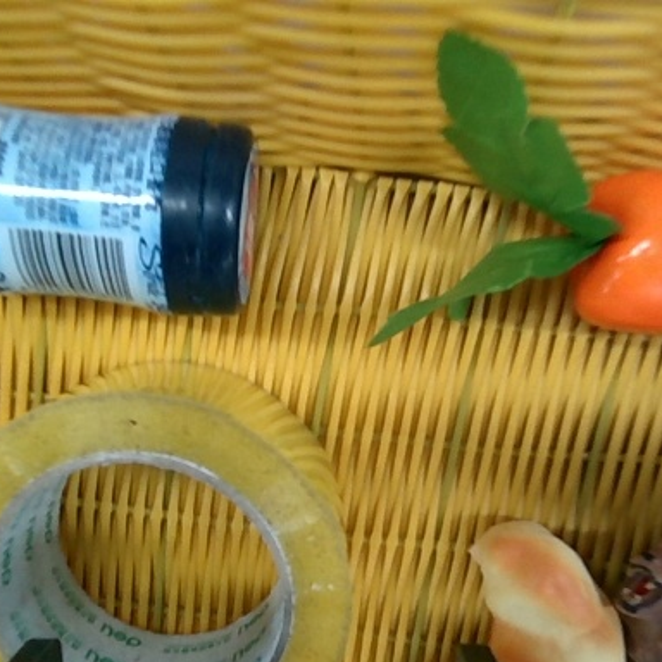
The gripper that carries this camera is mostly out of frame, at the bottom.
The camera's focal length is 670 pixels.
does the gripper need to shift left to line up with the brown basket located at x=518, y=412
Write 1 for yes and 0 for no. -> 0
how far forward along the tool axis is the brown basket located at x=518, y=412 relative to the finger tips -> roughly 5.0 centimetres
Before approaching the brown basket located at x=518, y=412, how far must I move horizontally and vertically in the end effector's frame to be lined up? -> right by 7.6 centimetres, then up by 5.5 centimetres
